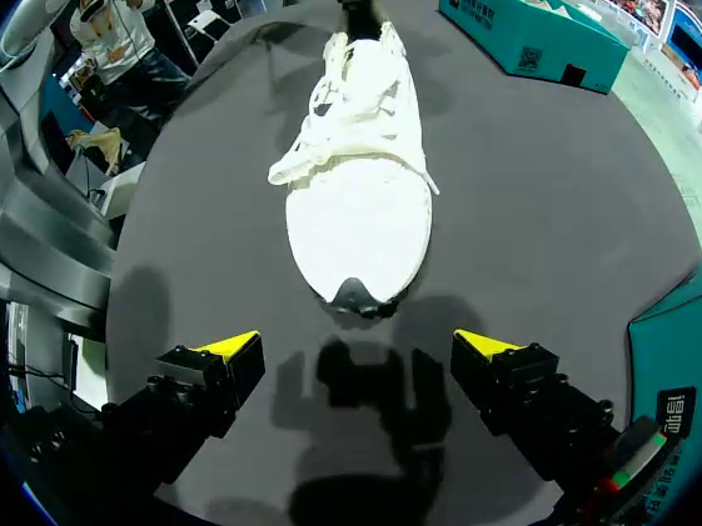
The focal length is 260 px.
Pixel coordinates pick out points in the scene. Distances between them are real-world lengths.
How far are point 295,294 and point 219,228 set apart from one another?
0.12 meters

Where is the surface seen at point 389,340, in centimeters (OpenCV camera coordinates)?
(3.0, 6.1, 19.9)

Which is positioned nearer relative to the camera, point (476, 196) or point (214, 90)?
point (476, 196)

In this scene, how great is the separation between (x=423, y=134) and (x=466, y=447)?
311mm

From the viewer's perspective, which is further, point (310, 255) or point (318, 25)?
point (318, 25)

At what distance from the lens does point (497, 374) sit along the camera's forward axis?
7.0 cm

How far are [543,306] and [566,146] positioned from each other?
22.3cm

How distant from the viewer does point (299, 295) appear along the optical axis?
0.22 metres

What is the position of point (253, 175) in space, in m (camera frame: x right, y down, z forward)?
(-0.111, -0.097, 0.274)

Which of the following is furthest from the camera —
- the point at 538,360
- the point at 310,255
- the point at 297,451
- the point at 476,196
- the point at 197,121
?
the point at 197,121

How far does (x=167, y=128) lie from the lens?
0.35 m

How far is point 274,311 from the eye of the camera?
219mm

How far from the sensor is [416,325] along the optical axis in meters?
0.20

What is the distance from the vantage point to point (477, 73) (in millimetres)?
298

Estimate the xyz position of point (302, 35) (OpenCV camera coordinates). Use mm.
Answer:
(-111, -487, 409)

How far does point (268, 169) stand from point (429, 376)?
26.1 centimetres

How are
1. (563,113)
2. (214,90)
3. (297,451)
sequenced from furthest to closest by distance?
(214,90), (563,113), (297,451)

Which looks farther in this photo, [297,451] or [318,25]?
[318,25]

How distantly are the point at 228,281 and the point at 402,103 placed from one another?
0.697ft

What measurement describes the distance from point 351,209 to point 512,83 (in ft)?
1.23

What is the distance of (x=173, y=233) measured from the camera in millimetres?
264

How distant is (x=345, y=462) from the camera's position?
0.17 meters

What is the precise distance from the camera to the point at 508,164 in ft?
0.78
